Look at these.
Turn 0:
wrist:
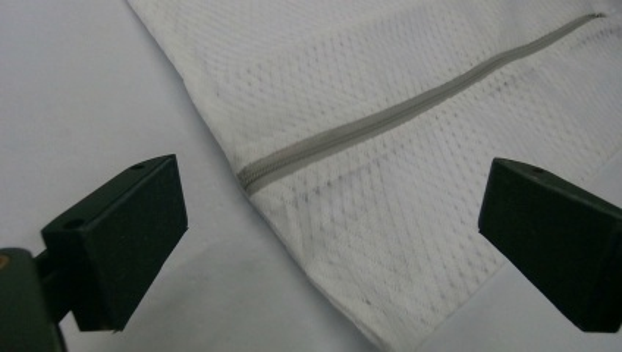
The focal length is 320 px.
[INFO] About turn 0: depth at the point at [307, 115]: 16.7 cm
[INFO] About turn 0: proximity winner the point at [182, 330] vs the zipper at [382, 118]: The point at [182, 330]
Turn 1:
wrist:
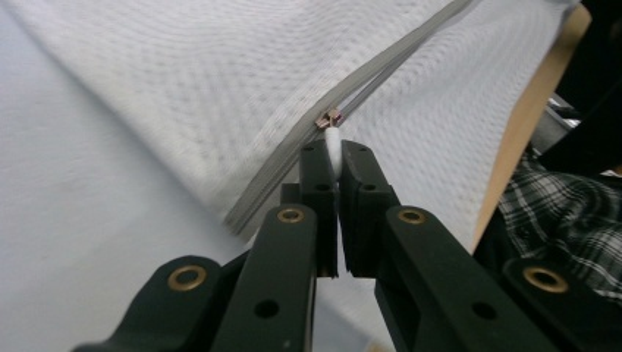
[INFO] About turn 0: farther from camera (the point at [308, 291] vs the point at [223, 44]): The point at [223, 44]
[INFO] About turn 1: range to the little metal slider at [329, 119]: 13.5 cm
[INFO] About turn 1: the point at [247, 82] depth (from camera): 14.5 cm
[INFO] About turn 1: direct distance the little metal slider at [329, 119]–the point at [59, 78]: 11.4 cm
